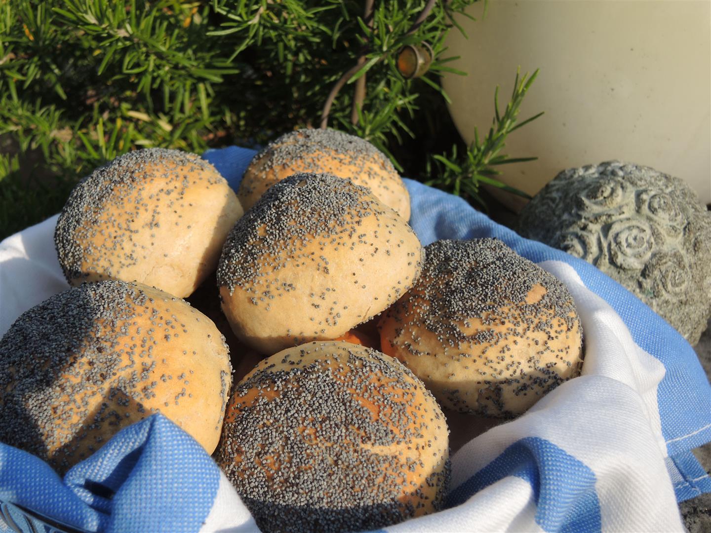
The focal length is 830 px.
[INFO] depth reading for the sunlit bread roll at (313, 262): 0.344 m
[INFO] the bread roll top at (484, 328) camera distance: 0.349 m
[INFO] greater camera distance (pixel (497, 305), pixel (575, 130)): pixel (575, 130)
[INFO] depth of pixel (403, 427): 0.312 m
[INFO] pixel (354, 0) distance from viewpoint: 0.523 m
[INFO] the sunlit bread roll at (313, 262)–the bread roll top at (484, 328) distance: 0.077 m
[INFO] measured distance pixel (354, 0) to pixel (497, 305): 0.257 m
